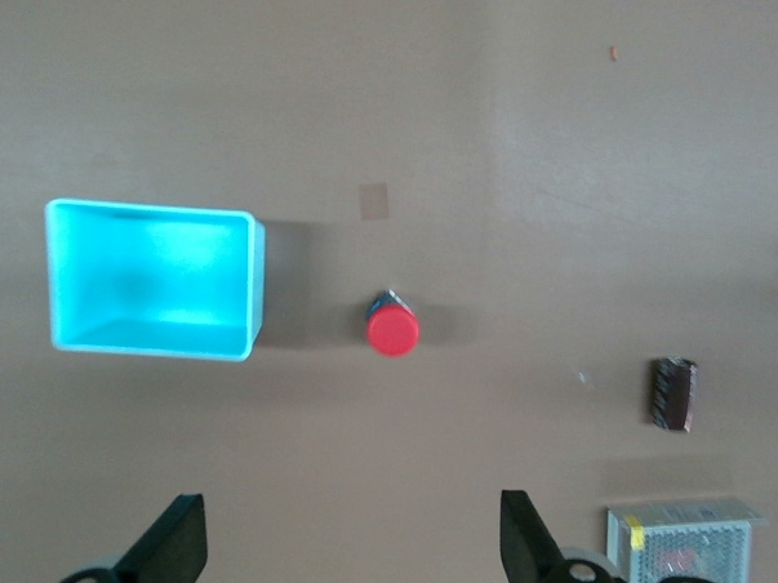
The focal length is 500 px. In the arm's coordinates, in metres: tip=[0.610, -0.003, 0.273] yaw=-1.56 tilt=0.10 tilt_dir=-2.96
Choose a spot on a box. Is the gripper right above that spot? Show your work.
Box: at (151, 277)
Going straight down, the gripper lands at: (370, 327)
Offset right in the image ≈ -0.185 m
Offset up in the image ≈ 0.048 m
Image right, in the arm's axes = (cos(yaw), sin(yaw)) = (cos(-1.56), sin(-1.56)) = (0.011, -1.000)
Image up, in the arm's axes = (-sin(yaw), cos(yaw)) = (1.000, 0.011)
Move = offset right × image right + offset up × image up = -0.185 × (0.011, -1.000) + 0.048 × (1.000, 0.011) = (0.046, 0.186) m
New position = tip + move = (0.610, -0.003) + (0.046, 0.186) = (0.656, 0.183) m
Length of the move = √(0.046² + 0.186²) = 0.192 m
Lined up (within 0.02 m)? 0.192 ≥ 0.02, so no
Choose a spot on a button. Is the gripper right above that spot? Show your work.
Button: at (394, 330)
Going straight down, the gripper lands at: (370, 327)
Offset right in the image ≈ 0.019 m
Offset up in the image ≈ 0.013 m
Image right, in the arm's axes = (cos(yaw), sin(yaw)) = (cos(-1.56), sin(-1.56)) = (0.011, -1.000)
Image up, in the arm's axes = (-sin(yaw), cos(yaw)) = (1.000, 0.011)
Move = offset right × image right + offset up × image up = 0.019 × (0.011, -1.000) + 0.013 × (1.000, 0.011) = (0.013, -0.019) m
New position = tip + move = (0.610, -0.003) + (0.013, -0.019) = (0.623, -0.022) m
Length of the move = √(0.013² + (-0.019)²) = 0.023 m
Lined up (within 0.02 m)? 0.023 ≥ 0.02, so no
